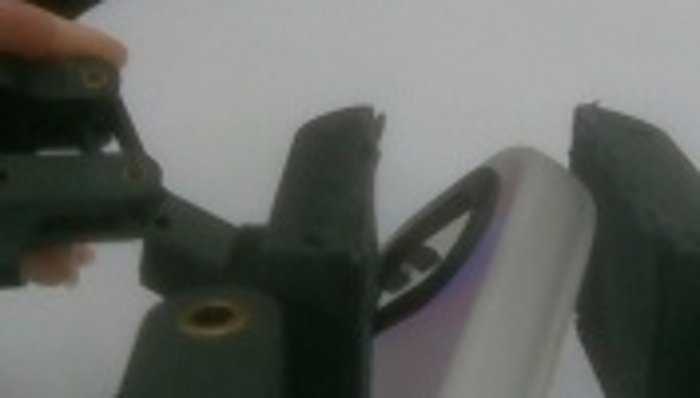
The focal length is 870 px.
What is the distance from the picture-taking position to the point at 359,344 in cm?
7.7

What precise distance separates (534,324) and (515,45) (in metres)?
0.280

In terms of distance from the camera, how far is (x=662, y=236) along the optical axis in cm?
7.4

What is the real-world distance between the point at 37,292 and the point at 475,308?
27.3 centimetres

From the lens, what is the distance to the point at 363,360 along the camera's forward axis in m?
0.078

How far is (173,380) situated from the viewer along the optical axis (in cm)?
6.6

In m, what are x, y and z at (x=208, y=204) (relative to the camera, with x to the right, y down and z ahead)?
(-0.053, 0.002, 0.332)

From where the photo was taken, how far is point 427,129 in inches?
12.87

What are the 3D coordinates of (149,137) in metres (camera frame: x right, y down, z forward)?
(-0.086, -0.027, 0.377)

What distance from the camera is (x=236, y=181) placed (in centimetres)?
33.6

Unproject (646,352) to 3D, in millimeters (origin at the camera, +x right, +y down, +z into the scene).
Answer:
(26, 14, 77)

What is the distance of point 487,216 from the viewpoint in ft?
0.297

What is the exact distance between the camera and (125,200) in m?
0.159

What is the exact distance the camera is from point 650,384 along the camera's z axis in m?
0.077

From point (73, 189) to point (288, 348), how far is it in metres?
0.090

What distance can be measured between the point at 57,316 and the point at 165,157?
80 mm
